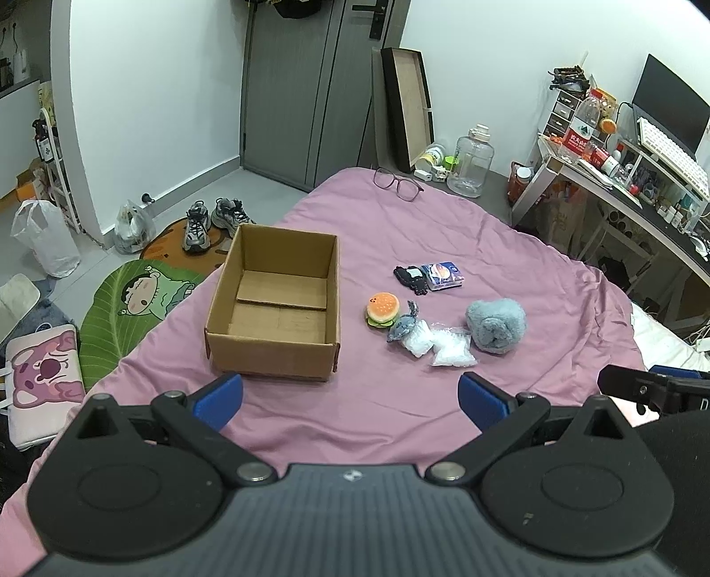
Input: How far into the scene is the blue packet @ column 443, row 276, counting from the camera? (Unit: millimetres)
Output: 599 mm
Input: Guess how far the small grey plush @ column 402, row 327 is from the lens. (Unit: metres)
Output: 0.471 m
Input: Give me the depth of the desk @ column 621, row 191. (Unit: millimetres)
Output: 678 mm
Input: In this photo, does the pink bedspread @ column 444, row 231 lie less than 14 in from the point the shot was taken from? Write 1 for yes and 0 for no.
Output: 0
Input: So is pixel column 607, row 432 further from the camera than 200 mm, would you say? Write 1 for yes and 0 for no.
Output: 0
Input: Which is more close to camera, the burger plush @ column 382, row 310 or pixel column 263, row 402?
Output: Pixel column 263, row 402
